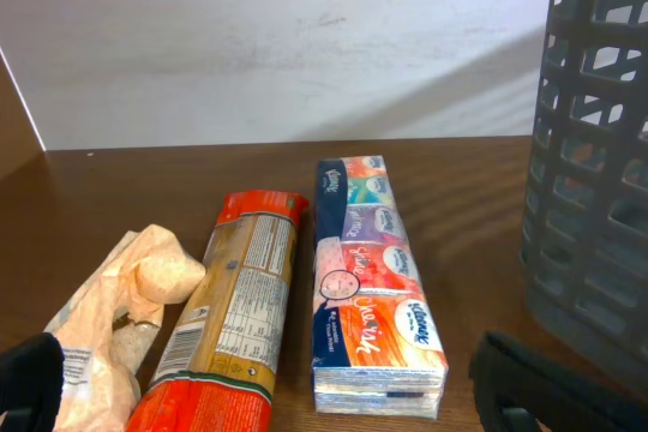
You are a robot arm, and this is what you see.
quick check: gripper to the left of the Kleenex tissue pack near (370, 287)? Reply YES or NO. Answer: YES
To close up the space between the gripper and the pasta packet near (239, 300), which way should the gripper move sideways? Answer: left
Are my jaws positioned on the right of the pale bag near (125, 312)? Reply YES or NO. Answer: YES
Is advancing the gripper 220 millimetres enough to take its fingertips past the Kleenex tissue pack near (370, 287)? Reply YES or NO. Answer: YES
